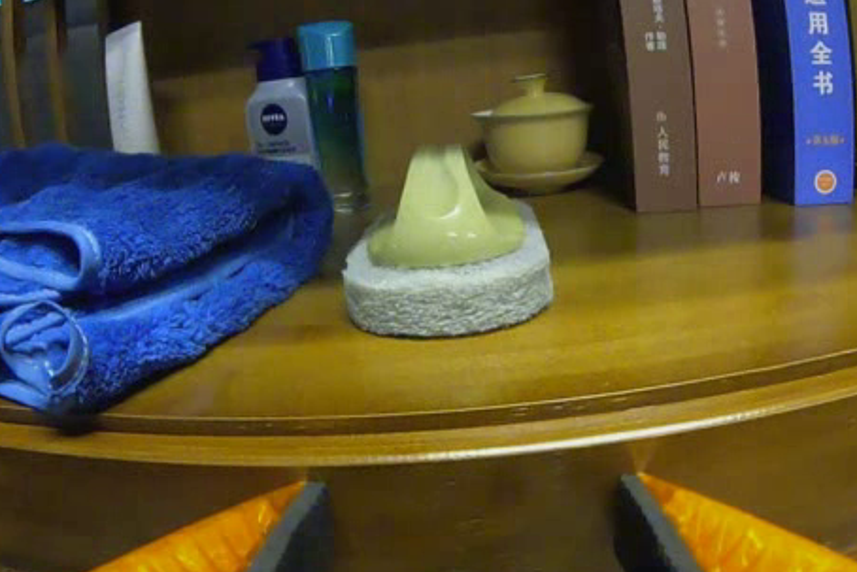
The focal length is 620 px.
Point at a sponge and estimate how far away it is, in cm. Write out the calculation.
Pixel: (408, 301)
Edges: (346, 297), (549, 259)
Span in the image = sqrt((549 - 346)^2 + (297 - 259)^2) = 207 px
Actual span ≈ 6.7 cm
Distance from the camera = focal length * actual span / span in the image = 620 * 6.7 / 207 = 20.1 cm
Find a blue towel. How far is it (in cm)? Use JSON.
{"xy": [89, 259], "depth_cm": 16.0}
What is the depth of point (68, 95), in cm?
36.0
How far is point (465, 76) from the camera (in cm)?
45.4
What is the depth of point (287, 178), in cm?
25.8
